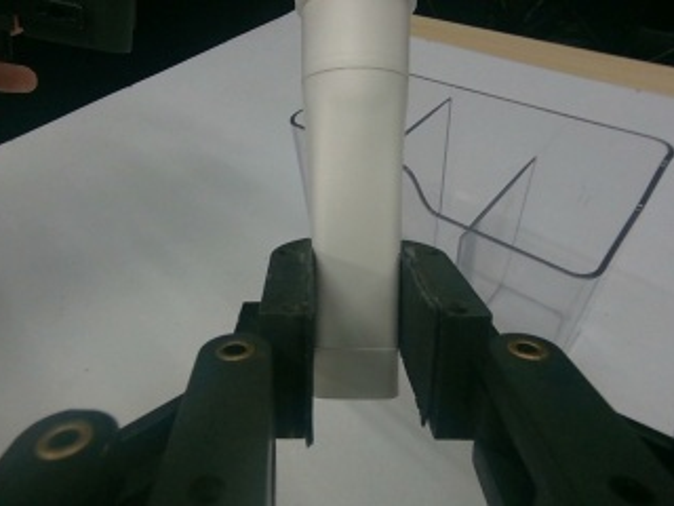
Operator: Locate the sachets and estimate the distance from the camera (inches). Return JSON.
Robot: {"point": null, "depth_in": null}
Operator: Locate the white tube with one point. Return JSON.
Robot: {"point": [354, 190]}
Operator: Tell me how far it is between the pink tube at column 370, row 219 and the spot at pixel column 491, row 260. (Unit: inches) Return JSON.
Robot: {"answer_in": null}
